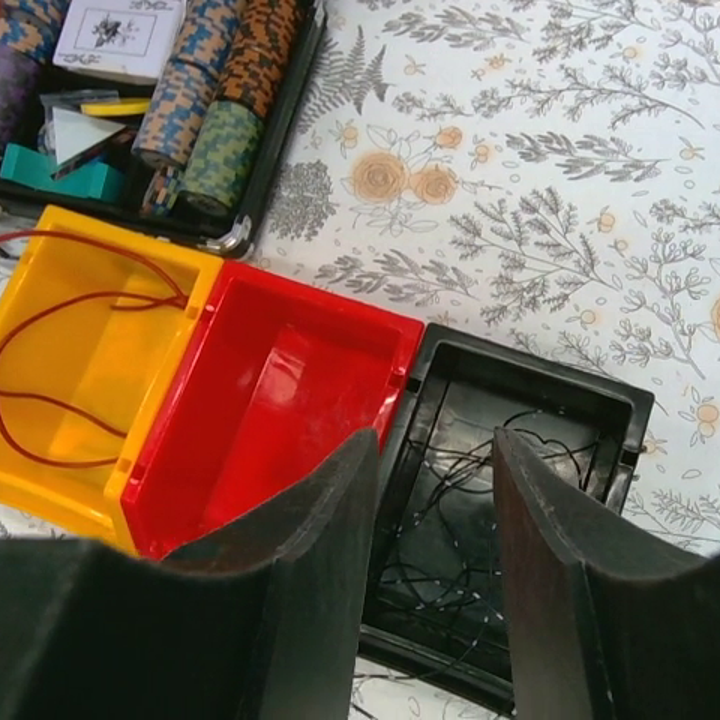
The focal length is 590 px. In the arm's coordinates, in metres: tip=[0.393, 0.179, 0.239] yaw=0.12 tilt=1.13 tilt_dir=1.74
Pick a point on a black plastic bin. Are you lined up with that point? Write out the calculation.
Black plastic bin: pixel (434, 623)
Where the gripper would land if it went straight down: (477, 488)
Offset right in the picture ≈ -0.025 m
Offset up in the picture ≈ -0.078 m
Picture right, in the arm's axes = (cos(yaw), sin(yaw)) = (cos(0.12), sin(0.12)) = (0.993, 0.120)
Picture up, in the arm's axes = (-sin(yaw), cos(yaw)) = (-0.120, 0.993)
Move = offset right * picture right + offset up * picture up = -0.025 * (0.993, 0.120) + (-0.078) * (-0.120, 0.993) = (-0.015, -0.080) m
Target = tip + move = (0.393, 0.179) + (-0.015, -0.080) = (0.378, 0.099) m
Length of the move = sqrt((-0.015)^2 + (-0.080)^2) = 0.081 m
Lined up (within 0.02 m)? 0.081 >= 0.02, so no
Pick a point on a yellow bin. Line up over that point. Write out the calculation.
Yellow bin: pixel (98, 359)
Where the gripper would land if it went straight down: (477, 488)
Offset right in the picture ≈ -0.260 m
Offset up in the picture ≈ 0.088 m
Picture right, in the arm's axes = (cos(yaw), sin(yaw)) = (cos(0.12), sin(0.12)) = (0.993, 0.120)
Picture up, in the arm's axes = (-sin(yaw), cos(yaw)) = (-0.120, 0.993)
Move = offset right * picture right + offset up * picture up = -0.260 * (0.993, 0.120) + 0.088 * (-0.120, 0.993) = (-0.269, 0.056) m
Target = tip + move = (0.393, 0.179) + (-0.269, 0.056) = (0.124, 0.235) m
Length of the move = sqrt((-0.269)^2 + 0.056^2) = 0.275 m
Lined up before the move (within 0.02 m)? 0.275 >= 0.02, so no
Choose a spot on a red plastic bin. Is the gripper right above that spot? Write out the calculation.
Red plastic bin: pixel (294, 366)
Where the gripper would land if it went straight down: (477, 488)
Offset right in the picture ≈ -0.118 m
Offset up in the picture ≈ 0.079 m
Picture right, in the arm's axes = (cos(yaw), sin(yaw)) = (cos(0.12), sin(0.12)) = (0.993, 0.120)
Picture up, in the arm's axes = (-sin(yaw), cos(yaw)) = (-0.120, 0.993)
Move = offset right * picture right + offset up * picture up = -0.118 * (0.993, 0.120) + 0.079 * (-0.120, 0.993) = (-0.127, 0.064) m
Target = tip + move = (0.393, 0.179) + (-0.127, 0.064) = (0.266, 0.243) m
Length of the move = sqrt((-0.127)^2 + 0.064^2) = 0.142 m
Lined up (within 0.02 m)? 0.142 >= 0.02, so no
